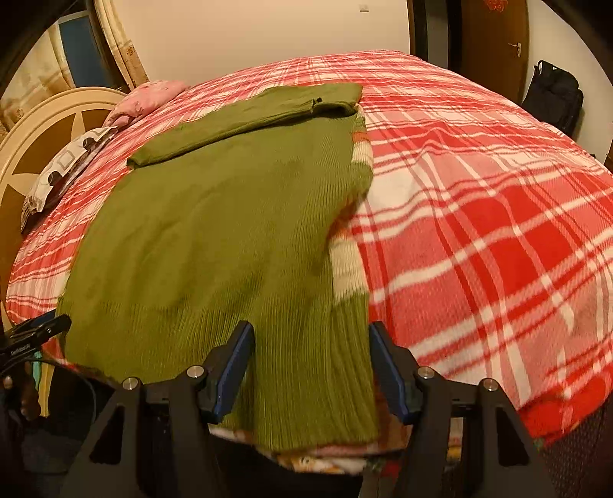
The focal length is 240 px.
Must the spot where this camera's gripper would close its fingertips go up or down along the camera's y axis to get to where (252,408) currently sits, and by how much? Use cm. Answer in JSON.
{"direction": "down", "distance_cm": 4.1}

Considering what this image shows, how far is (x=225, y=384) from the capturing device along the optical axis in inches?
2.88

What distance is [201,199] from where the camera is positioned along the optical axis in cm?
20.2

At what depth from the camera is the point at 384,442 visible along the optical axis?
0.281ft

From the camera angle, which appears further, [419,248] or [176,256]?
[176,256]

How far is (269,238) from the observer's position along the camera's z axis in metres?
0.16

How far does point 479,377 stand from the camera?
0.08 metres

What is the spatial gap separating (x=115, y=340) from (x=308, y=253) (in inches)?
7.04

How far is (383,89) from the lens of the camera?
355mm

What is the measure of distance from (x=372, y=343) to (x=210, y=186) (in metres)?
0.20

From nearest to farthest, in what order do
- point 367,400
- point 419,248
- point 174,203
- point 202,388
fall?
1. point 202,388
2. point 367,400
3. point 419,248
4. point 174,203

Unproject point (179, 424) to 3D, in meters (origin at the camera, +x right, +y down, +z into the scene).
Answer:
(-0.037, 0.047, 0.048)

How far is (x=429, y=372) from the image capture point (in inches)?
2.84

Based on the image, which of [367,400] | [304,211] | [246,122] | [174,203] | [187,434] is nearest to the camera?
[187,434]

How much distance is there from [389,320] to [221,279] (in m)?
0.11

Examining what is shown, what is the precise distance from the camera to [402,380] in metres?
0.07

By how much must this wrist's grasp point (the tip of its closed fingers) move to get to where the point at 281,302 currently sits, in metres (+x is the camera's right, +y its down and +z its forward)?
(-0.017, -0.014, 0.004)

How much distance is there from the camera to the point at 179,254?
17.2cm

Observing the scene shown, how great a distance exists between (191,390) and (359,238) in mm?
126

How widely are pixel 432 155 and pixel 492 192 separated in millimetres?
67

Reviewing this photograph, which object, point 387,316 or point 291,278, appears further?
point 291,278

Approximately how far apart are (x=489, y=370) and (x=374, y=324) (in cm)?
6.3

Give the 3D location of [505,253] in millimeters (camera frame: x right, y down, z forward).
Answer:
(109, -5, 97)

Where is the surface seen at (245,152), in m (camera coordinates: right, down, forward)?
(-0.071, -0.124, 0.236)

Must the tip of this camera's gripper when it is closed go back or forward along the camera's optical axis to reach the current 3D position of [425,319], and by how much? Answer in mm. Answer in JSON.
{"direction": "back", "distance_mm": 25}

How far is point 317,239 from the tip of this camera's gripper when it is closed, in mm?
56

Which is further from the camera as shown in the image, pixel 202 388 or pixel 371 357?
pixel 371 357
